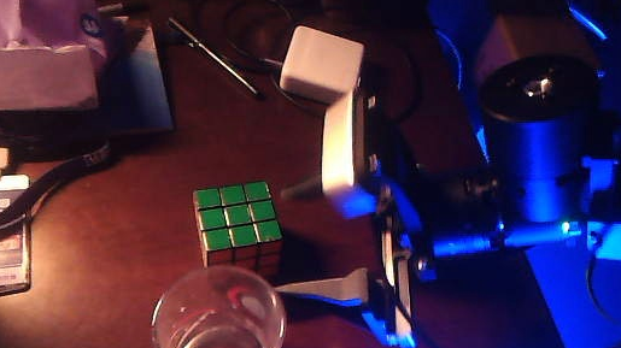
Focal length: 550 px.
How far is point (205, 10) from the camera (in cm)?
62.0
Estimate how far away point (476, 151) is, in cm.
59.2
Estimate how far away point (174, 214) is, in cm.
47.8
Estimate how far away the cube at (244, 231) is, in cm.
40.6
